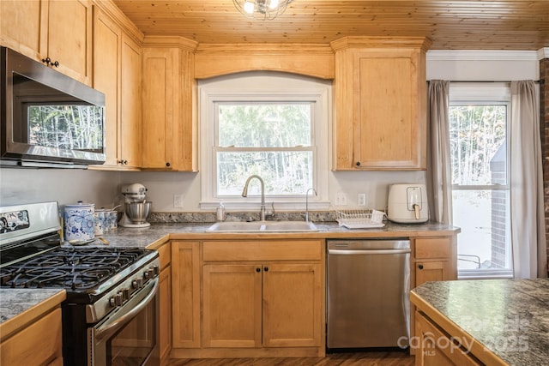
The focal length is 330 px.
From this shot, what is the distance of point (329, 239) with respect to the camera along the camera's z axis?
90.7 inches

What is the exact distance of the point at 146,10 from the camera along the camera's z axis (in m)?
2.19

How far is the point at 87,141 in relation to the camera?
1.68m

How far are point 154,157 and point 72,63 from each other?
98cm

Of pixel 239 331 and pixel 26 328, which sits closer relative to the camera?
pixel 26 328

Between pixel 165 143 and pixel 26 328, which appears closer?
pixel 26 328

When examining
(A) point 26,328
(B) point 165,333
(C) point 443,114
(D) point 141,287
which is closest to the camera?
(A) point 26,328

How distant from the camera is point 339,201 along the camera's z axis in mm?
2906

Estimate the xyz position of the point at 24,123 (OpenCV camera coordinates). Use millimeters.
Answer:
(-943, -226, 1244)

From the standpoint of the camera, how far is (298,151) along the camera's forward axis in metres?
2.91

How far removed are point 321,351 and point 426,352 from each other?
145cm

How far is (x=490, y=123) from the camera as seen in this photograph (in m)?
2.97

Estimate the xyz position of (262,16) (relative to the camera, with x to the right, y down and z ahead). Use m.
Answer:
(-0.08, -1.15, 2.27)

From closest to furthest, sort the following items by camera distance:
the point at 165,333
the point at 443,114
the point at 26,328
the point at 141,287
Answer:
1. the point at 26,328
2. the point at 141,287
3. the point at 165,333
4. the point at 443,114

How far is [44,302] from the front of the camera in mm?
1040

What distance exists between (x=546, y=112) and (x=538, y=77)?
34 cm

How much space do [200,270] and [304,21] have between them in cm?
190

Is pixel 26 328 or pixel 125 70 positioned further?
pixel 125 70

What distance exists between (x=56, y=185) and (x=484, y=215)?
11.1ft

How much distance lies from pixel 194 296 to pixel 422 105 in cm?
225

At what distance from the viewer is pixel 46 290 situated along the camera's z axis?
114 centimetres

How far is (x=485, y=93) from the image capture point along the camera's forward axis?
9.62ft

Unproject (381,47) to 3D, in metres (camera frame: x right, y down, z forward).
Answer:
(0.84, -1.07, 2.61)
